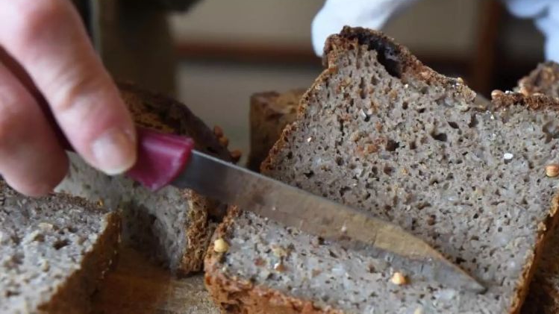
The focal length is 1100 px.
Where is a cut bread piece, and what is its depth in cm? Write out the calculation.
Pixel: (160, 209)
Edge pixels: (138, 89), (175, 273)
Span in pixels = √((175 - 138)² + (273 - 89)²) = 188 px
Physical span ≈ 7.2 cm
Depth = focal length × physical span / span in pixels = 1100 × 7.2 / 188 = 42.1 cm
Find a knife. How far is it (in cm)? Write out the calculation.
Pixel: (290, 207)
Edge pixels: (138, 148), (484, 288)
Span in pixels = √((484 - 138)² + (288 - 148)²) = 373 px
Physical span ≈ 12.8 cm
Depth = focal length × physical span / span in pixels = 1100 × 12.8 / 373 = 37.7 cm
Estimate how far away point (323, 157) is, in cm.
40.8
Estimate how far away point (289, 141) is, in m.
0.412
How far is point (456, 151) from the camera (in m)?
0.407
